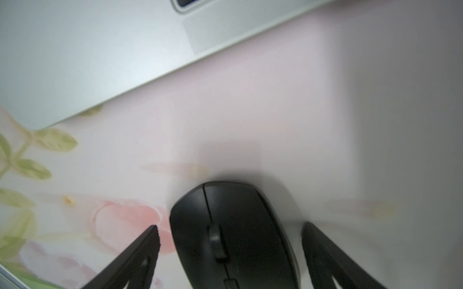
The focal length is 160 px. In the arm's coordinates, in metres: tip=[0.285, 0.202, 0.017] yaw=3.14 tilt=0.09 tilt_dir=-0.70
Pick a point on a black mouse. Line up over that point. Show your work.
Black mouse: at (234, 249)
Going straight down, the gripper lands at: (230, 233)
Offset right in the picture: about 0.003 m
Offset up in the picture: about 0.014 m, ignoring height (the point only appears below the landing spot because of the viewpoint)
Picture right, in the arm's axes = (cos(yaw), sin(yaw)) = (cos(3.14), sin(3.14)) = (-1.000, 0.002)
Picture up, in the arm's axes = (-sin(yaw), cos(yaw)) = (-0.002, -1.000)
Move = offset right * picture right + offset up * picture up = 0.003 * (-1.000, 0.002) + 0.014 * (-0.002, -1.000) = (-0.003, -0.014) m
New position = tip + move = (0.285, 0.202) + (-0.003, -0.014) = (0.282, 0.188) m
Distance to move = sqrt((-0.003)^2 + (-0.014)^2) = 0.014 m
Lined up before moving (within 0.02 m)? 0.014 < 0.02, so yes
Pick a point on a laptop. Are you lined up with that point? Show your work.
Laptop: at (81, 50)
Going straight down, the gripper lands at: (230, 233)
Offset right in the picture: about -0.060 m
Offset up in the picture: about 0.090 m
Picture right, in the arm's axes = (cos(yaw), sin(yaw)) = (cos(3.14), sin(3.14)) = (-1.000, 0.002)
Picture up, in the arm's axes = (-sin(yaw), cos(yaw)) = (-0.002, -1.000)
Move = offset right * picture right + offset up * picture up = -0.060 * (-1.000, 0.002) + 0.090 * (-0.002, -1.000) = (0.060, -0.090) m
New position = tip + move = (0.285, 0.202) + (0.060, -0.090) = (0.345, 0.112) m
Distance to move = sqrt(0.060^2 + (-0.090)^2) = 0.108 m
Lined up (within 0.02 m)? 0.108 >= 0.02, so no
